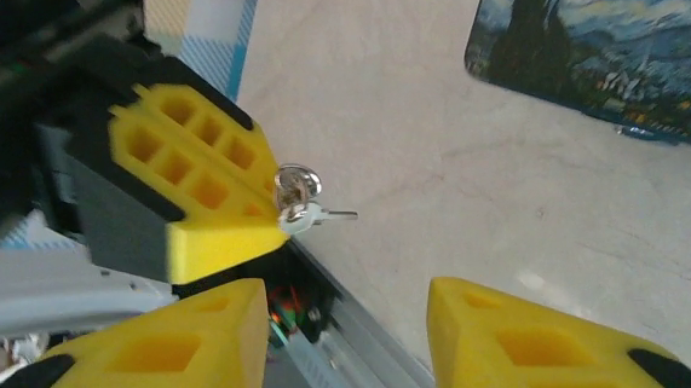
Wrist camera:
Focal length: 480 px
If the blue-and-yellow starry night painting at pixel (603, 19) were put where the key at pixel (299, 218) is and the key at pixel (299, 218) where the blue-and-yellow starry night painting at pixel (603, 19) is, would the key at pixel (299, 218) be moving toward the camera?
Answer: No.
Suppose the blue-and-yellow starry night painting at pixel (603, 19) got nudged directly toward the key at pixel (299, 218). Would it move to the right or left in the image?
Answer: Left.
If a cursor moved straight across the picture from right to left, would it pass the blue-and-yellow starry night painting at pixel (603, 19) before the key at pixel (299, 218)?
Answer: Yes.
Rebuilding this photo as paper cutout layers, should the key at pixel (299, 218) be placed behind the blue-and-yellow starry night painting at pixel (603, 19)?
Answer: No.
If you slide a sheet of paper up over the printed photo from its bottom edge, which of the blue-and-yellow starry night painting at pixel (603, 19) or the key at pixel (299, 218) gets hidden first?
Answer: The key.
